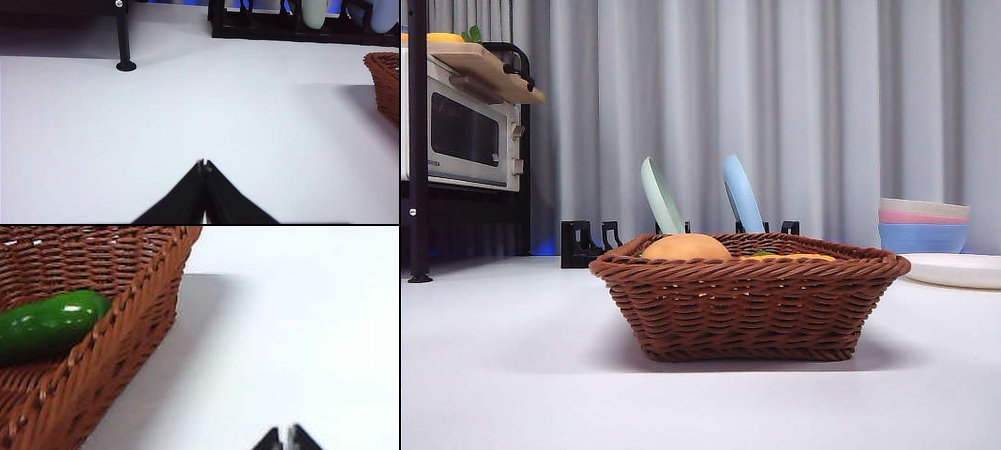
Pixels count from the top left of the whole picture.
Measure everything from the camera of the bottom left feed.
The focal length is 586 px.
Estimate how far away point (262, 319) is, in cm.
38.7
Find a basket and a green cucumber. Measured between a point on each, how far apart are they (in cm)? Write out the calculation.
Basket: at (82, 356), depth ≈ 26.2 cm
Green cucumber: at (22, 332), depth ≈ 33.3 cm
Offset in the image plane ≈ 5.9 cm
Depth offset = 33.3 − 26.2 = 7.1 cm
Total distance = √(offset in the image plane² + depth offset²) = √(5.9² + 7.1²) = 9.2 cm
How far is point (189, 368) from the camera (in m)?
0.349
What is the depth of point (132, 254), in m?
0.400
